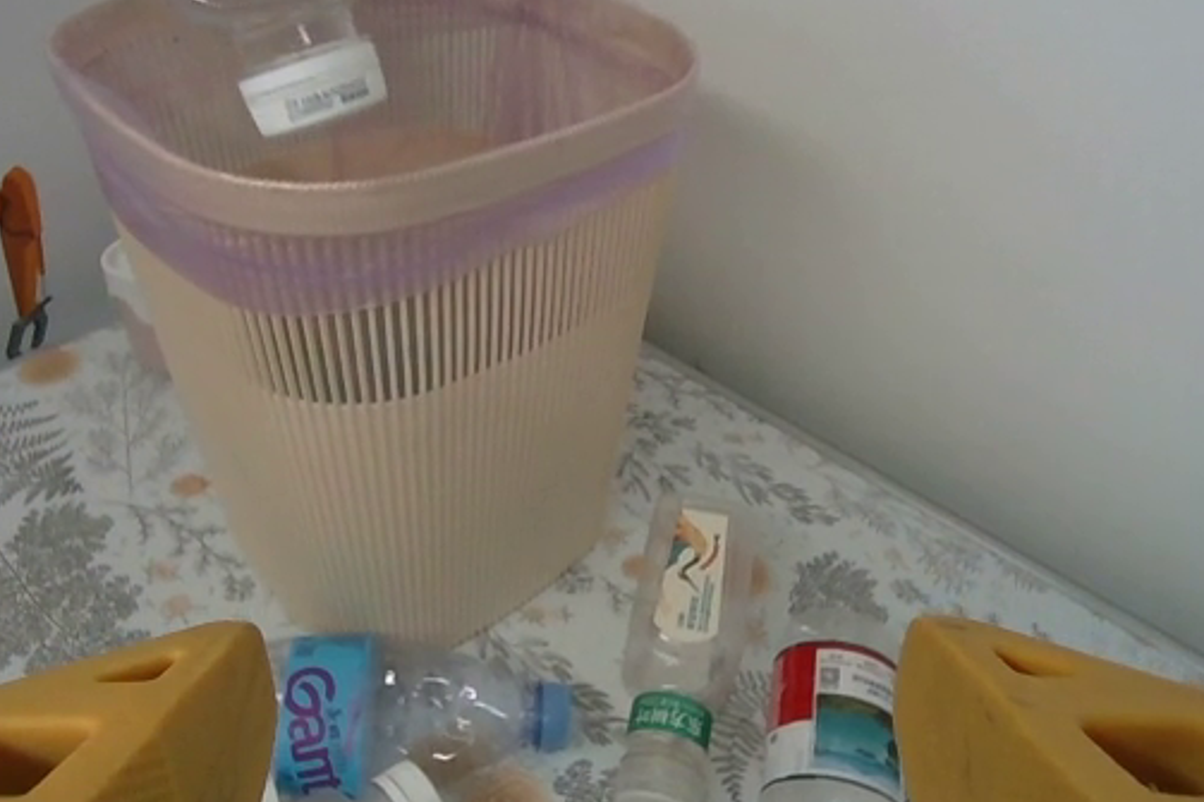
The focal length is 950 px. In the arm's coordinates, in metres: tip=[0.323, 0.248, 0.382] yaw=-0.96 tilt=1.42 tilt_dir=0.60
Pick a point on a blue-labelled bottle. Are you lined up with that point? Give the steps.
Blue-labelled bottle: pixel (329, 709)
Where the gripper would land if it went straight down: below the image
Error right in the image ≈ -0.095 m
Error up in the image ≈ 0.194 m
Image right, in the arm's axes = (cos(yaw), sin(yaw)) = (cos(-0.96), sin(-0.96)) = (0.574, -0.819)
Image up, in the arm's axes = (-sin(yaw), cos(yaw)) = (0.819, 0.574)
Move = error right * image right + error up * image up = -0.095 * (0.574, -0.819) + 0.194 * (0.819, 0.574) = (0.104, 0.189) m
New position = tip + move = (0.323, 0.248) + (0.104, 0.189) = (0.427, 0.437) m
Distance to move = sqrt(0.104^2 + 0.189^2) = 0.216 m
Lined up (within 0.02 m)? 0.216 >= 0.02, so no
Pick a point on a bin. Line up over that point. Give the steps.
Bin: pixel (408, 305)
Where the gripper would land if it went straight down: below the image
Error right in the image ≈ -0.057 m
Error up in the image ≈ 0.238 m
Image right, in the arm's axes = (cos(yaw), sin(yaw)) = (cos(-0.96), sin(-0.96)) = (0.574, -0.819)
Image up, in the arm's axes = (-sin(yaw), cos(yaw)) = (0.819, 0.574)
Move = error right * image right + error up * image up = -0.057 * (0.574, -0.819) + 0.238 * (0.819, 0.574) = (0.162, 0.183) m
New position = tip + move = (0.323, 0.248) + (0.162, 0.183) = (0.485, 0.431) m
Distance to move = sqrt(0.162^2 + 0.183^2) = 0.244 m
Lined up before moving (within 0.02 m)? 0.244 >= 0.02, so no
